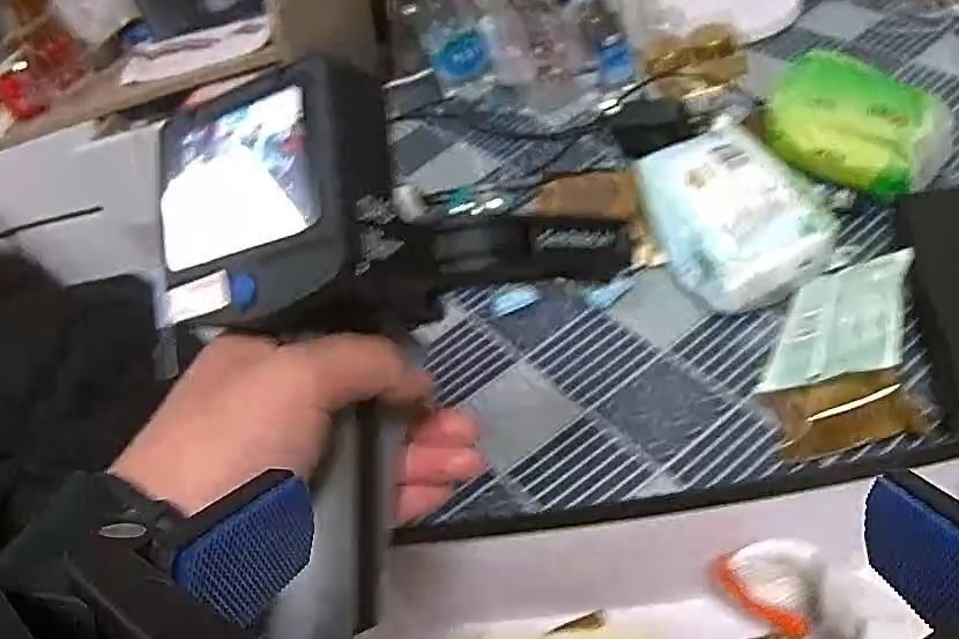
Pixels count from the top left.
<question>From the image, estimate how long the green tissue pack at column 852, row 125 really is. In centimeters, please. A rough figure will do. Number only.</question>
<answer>15</answer>
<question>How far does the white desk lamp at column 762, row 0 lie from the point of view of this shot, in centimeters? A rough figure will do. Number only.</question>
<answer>91</answer>
